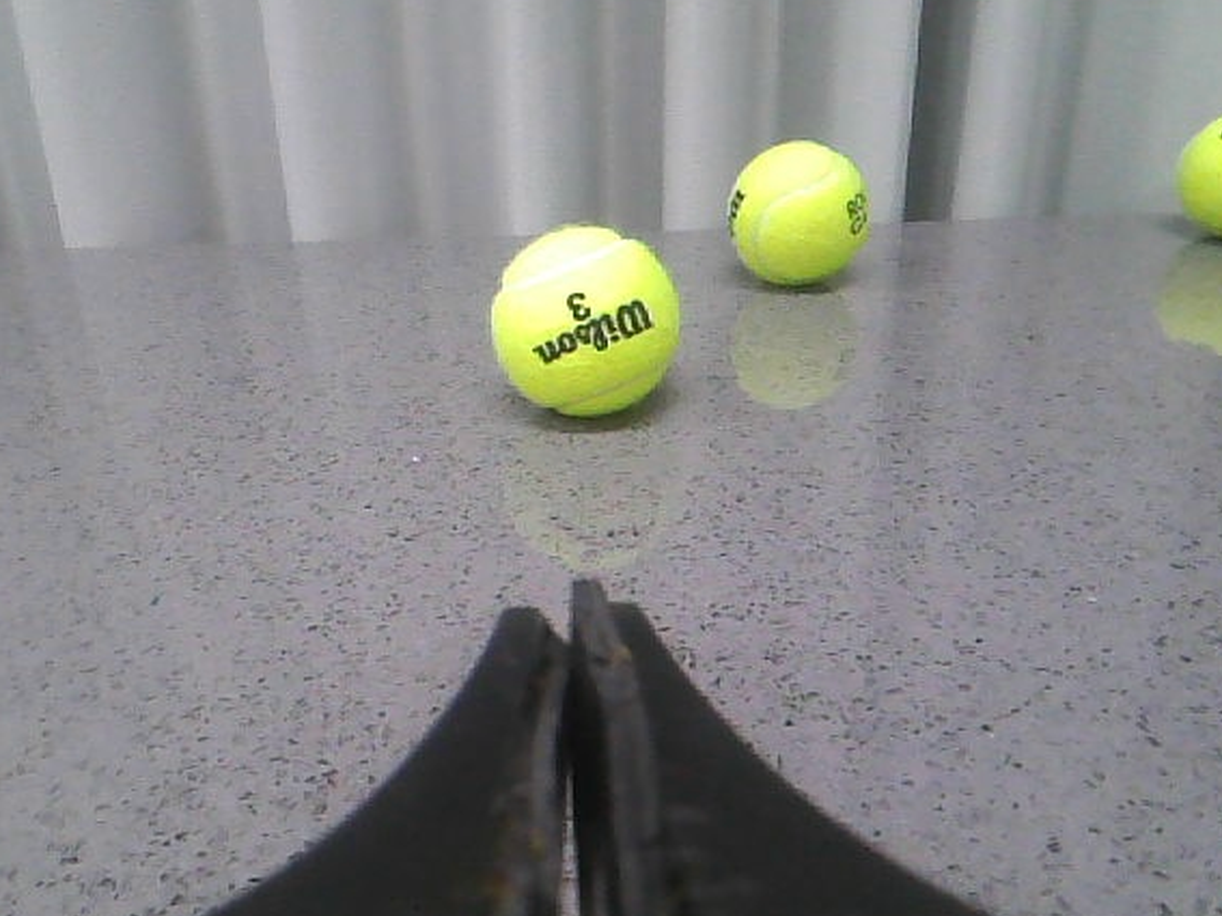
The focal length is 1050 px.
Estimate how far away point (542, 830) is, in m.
0.078
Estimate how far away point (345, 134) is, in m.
0.638
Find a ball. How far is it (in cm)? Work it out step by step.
Location: (585, 309)
Opposite edges: (557, 409), (616, 231)
Size in pixels = sqrt((616 - 557)**2 + (409 - 231)**2) = 188 px
Actual size ~ 6.5 cm
Distance from the camera = focal length * actual size / size in pixels = 1050 * 6.5 / 188 = 36.3 cm
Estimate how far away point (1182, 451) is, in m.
0.340
